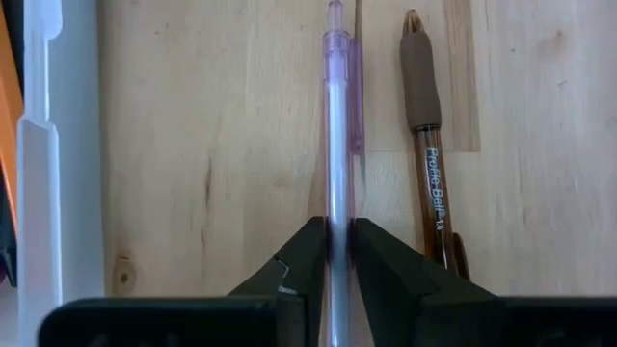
Q1. Estimate the camera's range to the purple pen at 336,145.
A1. About 0.10 m

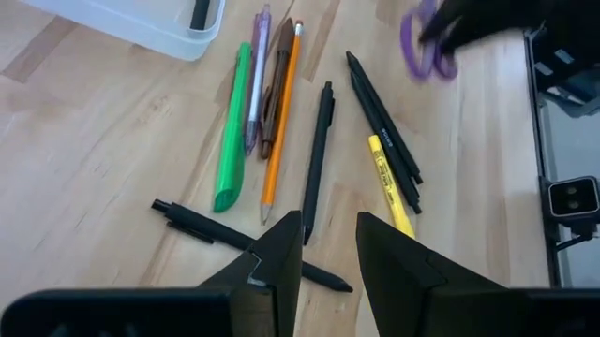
Q2. Estimate the camera's range to the surface at 285,267.
A2. About 0.07 m

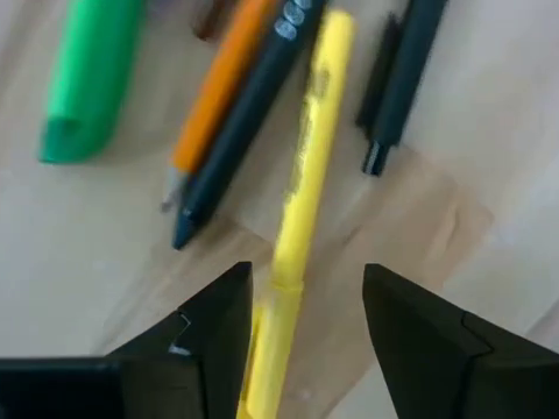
Q3. Estimate the camera's range to the surface at 207,233.
A3. About 0.13 m

